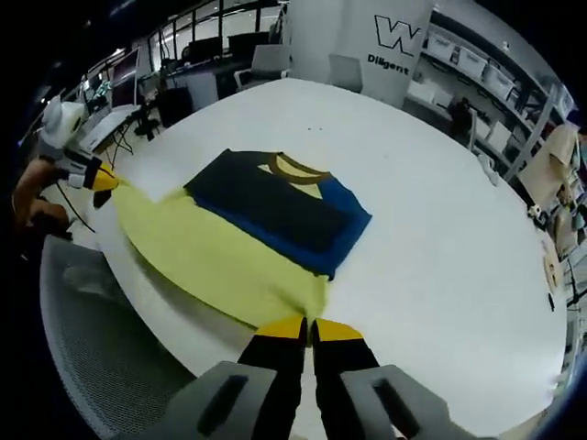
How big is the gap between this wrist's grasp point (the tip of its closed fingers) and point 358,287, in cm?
15.7

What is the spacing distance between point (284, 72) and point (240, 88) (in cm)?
53.9

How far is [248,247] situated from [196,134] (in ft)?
1.465

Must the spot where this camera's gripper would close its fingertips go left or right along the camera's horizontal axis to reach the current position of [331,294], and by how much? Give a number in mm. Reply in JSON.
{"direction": "right", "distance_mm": 27}

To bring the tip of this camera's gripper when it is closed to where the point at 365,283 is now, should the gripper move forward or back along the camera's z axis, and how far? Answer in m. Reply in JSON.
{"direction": "forward", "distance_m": 0.143}

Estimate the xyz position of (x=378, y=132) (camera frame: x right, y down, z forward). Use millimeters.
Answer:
(247, -323, 552)

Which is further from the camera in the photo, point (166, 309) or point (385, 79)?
point (385, 79)

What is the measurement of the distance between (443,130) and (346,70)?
1252 mm

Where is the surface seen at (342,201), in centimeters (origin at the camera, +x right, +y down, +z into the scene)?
(7.1, -5.2, 34.9)

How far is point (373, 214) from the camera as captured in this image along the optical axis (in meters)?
0.345

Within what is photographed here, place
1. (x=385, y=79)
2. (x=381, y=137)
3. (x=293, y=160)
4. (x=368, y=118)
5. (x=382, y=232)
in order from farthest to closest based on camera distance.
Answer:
1. (x=385, y=79)
2. (x=368, y=118)
3. (x=381, y=137)
4. (x=293, y=160)
5. (x=382, y=232)

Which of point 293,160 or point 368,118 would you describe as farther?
point 368,118

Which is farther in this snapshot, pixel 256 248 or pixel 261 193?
pixel 261 193

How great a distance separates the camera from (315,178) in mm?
378

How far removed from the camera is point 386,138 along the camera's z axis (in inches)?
20.99

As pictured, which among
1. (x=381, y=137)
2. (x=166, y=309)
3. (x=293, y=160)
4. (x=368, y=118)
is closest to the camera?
(x=166, y=309)

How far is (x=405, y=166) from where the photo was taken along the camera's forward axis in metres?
0.456

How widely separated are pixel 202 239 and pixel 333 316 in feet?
0.716

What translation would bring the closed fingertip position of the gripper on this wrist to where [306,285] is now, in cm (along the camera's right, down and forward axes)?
(-0.7, 2.0, 12.4)

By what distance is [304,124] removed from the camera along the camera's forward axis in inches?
20.52

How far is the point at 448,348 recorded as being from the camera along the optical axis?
0.683 ft

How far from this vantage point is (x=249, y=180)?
357mm

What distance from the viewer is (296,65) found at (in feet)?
5.878

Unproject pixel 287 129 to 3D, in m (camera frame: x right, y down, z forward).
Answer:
(-0.046, -0.282, 0.495)

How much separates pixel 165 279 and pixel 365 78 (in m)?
2.767

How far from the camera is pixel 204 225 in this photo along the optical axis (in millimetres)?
282

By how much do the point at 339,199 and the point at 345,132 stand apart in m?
0.292
